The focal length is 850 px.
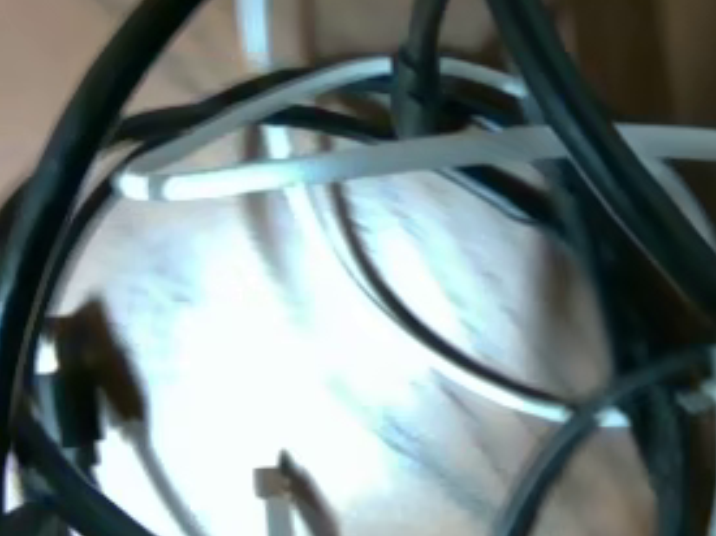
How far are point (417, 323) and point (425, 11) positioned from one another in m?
0.061

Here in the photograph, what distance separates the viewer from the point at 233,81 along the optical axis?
0.179 metres

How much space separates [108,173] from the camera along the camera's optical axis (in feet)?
0.623

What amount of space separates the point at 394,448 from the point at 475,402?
21 mm

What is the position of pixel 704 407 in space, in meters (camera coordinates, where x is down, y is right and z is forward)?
(0.027, 0.066, 0.154)

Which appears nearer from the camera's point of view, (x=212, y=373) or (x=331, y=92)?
(x=331, y=92)

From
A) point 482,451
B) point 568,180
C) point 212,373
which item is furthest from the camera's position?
point 212,373

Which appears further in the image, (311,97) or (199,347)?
(199,347)

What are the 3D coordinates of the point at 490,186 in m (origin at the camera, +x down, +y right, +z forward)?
(-0.016, 0.026, 0.161)

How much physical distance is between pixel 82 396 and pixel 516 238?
10.9cm

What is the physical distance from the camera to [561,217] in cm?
15.6

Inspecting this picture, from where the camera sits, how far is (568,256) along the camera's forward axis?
159 mm

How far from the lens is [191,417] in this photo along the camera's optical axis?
0.647 ft

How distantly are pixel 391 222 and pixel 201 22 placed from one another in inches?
2.26

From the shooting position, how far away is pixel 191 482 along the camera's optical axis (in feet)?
0.657

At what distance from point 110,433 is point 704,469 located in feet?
0.438

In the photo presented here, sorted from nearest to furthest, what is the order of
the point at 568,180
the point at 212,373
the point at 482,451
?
the point at 568,180, the point at 482,451, the point at 212,373

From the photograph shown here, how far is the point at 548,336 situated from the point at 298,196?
0.193ft

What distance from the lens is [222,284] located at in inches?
7.41

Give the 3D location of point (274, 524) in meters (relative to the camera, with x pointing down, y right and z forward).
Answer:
(0.058, -0.018, 0.194)

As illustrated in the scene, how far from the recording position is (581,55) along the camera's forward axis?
0.497 feet

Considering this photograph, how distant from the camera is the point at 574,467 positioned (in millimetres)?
165

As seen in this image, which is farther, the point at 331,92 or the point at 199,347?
the point at 199,347
